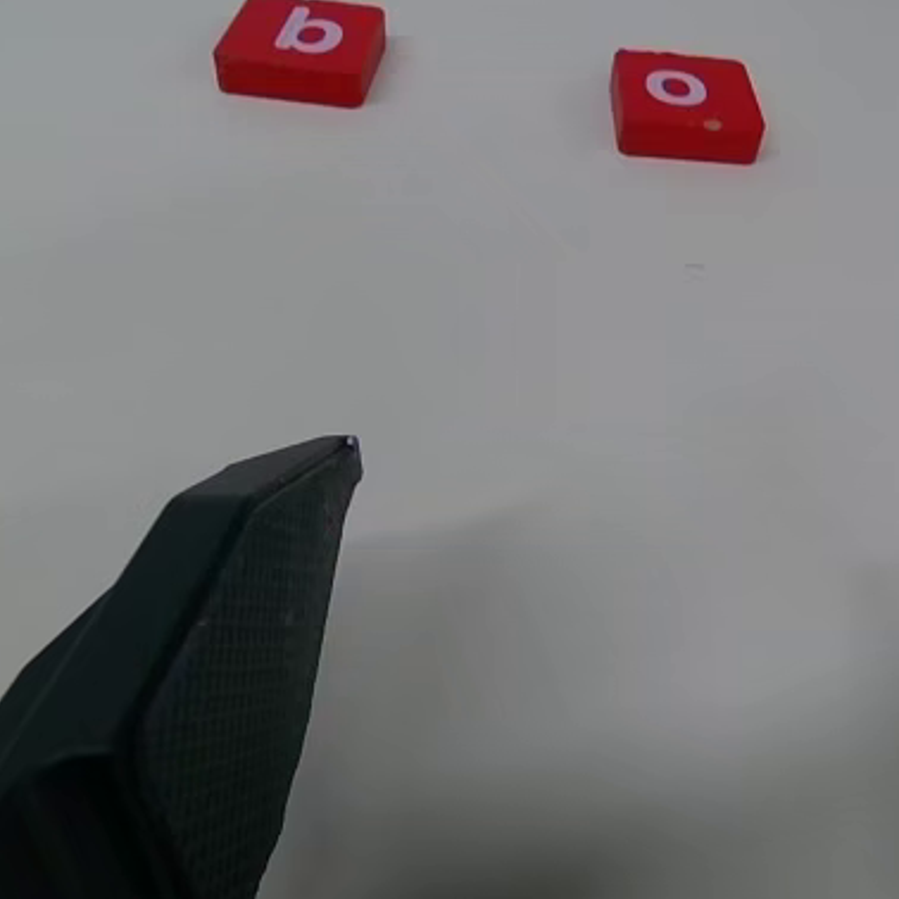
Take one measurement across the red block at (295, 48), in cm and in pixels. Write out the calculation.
Real size ≈ 3.4 cm
Opposite edges: (221, 39), (379, 59)
Size in pixels = √((379 − 221)² + (59 − 39)²) = 159 px
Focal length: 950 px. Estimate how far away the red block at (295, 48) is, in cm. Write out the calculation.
Distance = focal length × real size / size in pixels = 950 × 3.4 / 159 = 20.3 cm
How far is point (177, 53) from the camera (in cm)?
21.1
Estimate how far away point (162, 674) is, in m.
0.060
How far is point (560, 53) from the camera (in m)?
0.237
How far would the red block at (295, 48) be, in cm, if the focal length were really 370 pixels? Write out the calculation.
Distance = focal length × real size / size in pixels = 370 × 3.4 / 159 = 7.9 cm
